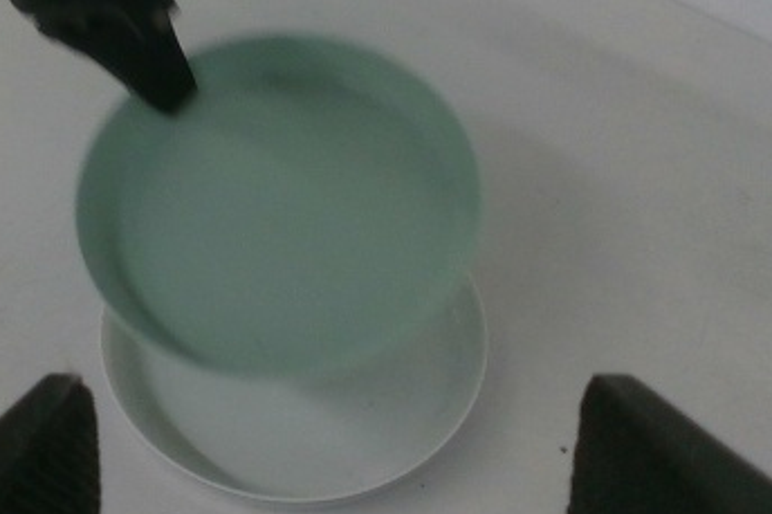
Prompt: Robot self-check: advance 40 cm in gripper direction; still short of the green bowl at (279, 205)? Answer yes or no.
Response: No

